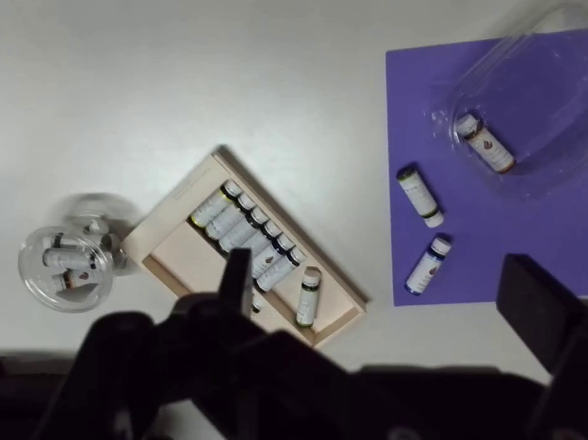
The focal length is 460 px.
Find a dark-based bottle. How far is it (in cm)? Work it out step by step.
Pixel: (419, 196)
Endpoints: (403, 169), (439, 225)
Apparent size = sqrt((439 - 403)^2 + (225 - 169)^2) = 67 px
Physical size: about 8.4 cm
Depth = focal length * physical size / apparent size = 460 * 8.4 / 67 = 57.7 cm
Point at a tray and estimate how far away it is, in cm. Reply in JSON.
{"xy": [336, 301], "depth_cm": 63.1}
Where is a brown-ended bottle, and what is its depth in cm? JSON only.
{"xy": [486, 144], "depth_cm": 53.1}
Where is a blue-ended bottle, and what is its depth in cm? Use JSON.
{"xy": [428, 265], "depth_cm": 58.0}
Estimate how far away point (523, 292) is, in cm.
14.4
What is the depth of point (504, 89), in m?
0.522
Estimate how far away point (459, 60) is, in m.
0.515
